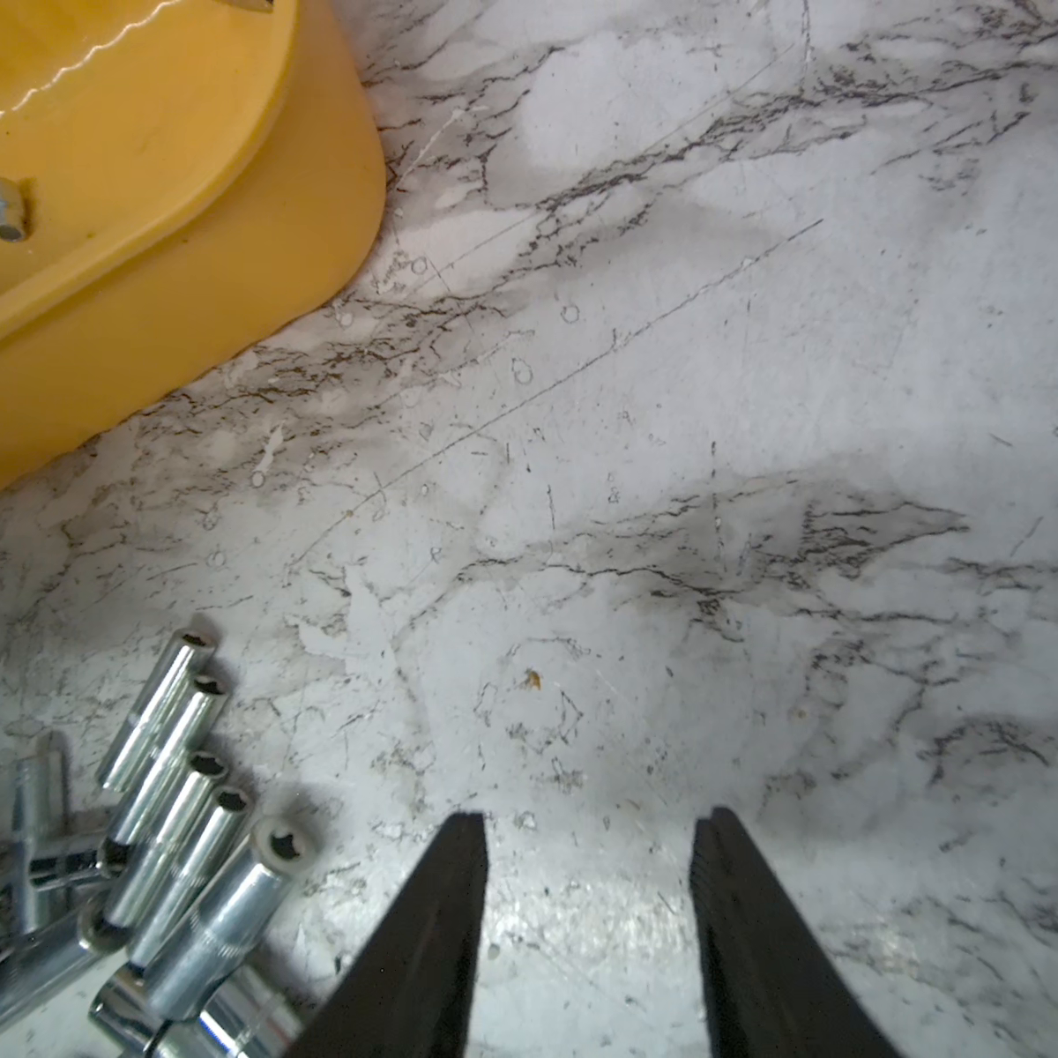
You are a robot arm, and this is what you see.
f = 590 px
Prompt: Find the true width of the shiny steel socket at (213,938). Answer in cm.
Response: 1.9 cm

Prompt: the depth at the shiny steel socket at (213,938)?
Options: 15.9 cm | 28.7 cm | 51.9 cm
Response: 15.9 cm

